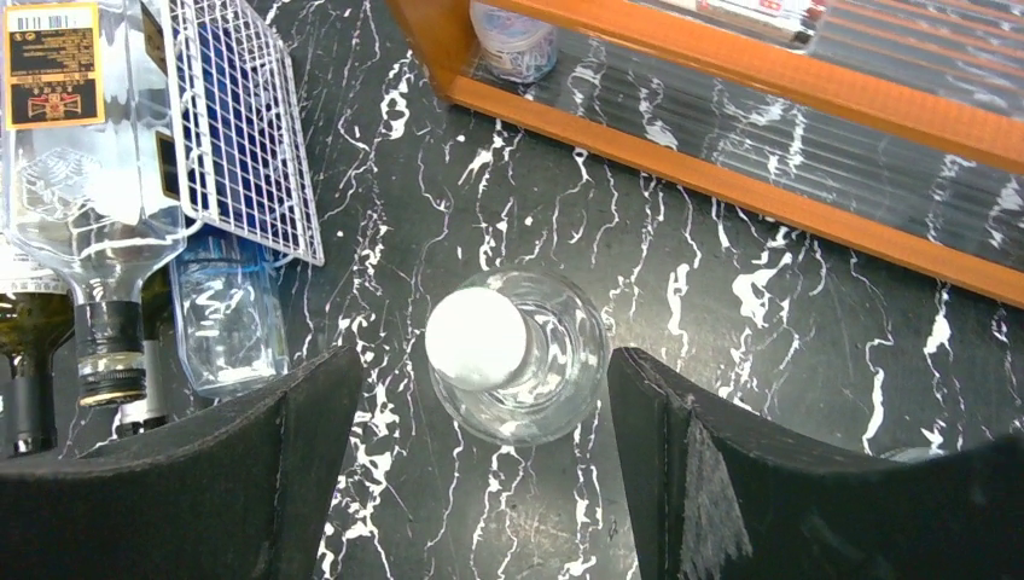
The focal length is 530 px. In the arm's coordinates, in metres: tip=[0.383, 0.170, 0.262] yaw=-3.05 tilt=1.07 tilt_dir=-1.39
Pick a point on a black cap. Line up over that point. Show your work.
Black cap: pixel (108, 320)
Spot straight below the gripper: (494, 360)
Offset right in the image ≈ -0.222 m
Offset up in the image ≈ 0.029 m
Image right, in the arm's axes = (cos(yaw), sin(yaw)) = (cos(-3.05), sin(-3.05)) = (-0.996, -0.091)
Image up, in the arm's axes = (-sin(yaw), cos(yaw)) = (0.091, -0.996)
Move = offset right × image right + offset up × image up = -0.222 × (-0.996, -0.091) + 0.029 × (0.091, -0.996) = (0.224, -0.009) m
Target = tip + move = (0.383, 0.170) + (0.224, -0.009) = (0.607, 0.161) m
Distance to move = √(0.224² + (-0.009)²) = 0.224 m
Lined up before the move (within 0.02 m)? 0.224 ≥ 0.02, so no
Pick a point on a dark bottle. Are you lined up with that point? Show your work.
Dark bottle: pixel (36, 311)
Spot straight below the gripper: (494, 360)
Offset right in the image ≈ -0.388 m
Offset up in the image ≈ 0.055 m
Image right, in the arm's axes = (cos(yaw), sin(yaw)) = (cos(-3.05), sin(-3.05)) = (-0.996, -0.091)
Image up, in the arm's axes = (-sin(yaw), cos(yaw)) = (0.091, -0.996)
Move = offset right × image right + offset up × image up = -0.388 × (-0.996, -0.091) + 0.055 × (0.091, -0.996) = (0.391, -0.019) m
Target = tip + move = (0.383, 0.170) + (0.391, -0.019) = (0.774, 0.151) m
Distance to move = √(0.391² + (-0.019)²) = 0.391 m
Lined up (within 0.02 m)? 0.391 ≥ 0.02, so no
